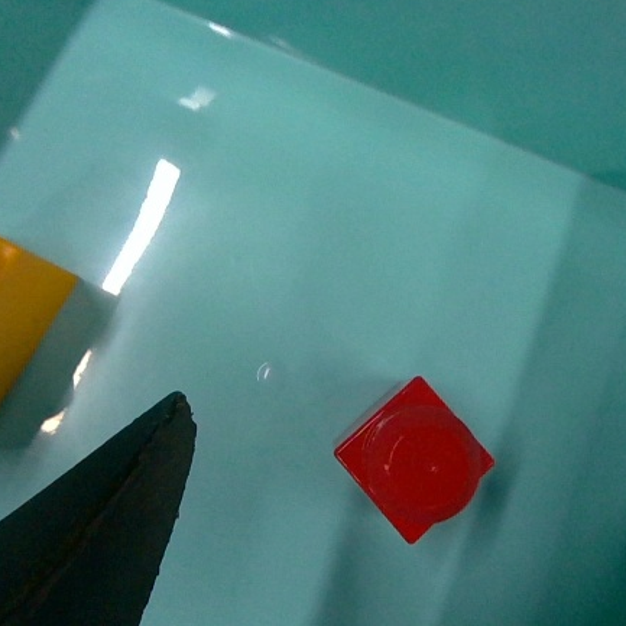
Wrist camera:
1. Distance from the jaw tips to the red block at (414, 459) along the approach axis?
0.7 in
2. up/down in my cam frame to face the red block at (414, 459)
Down
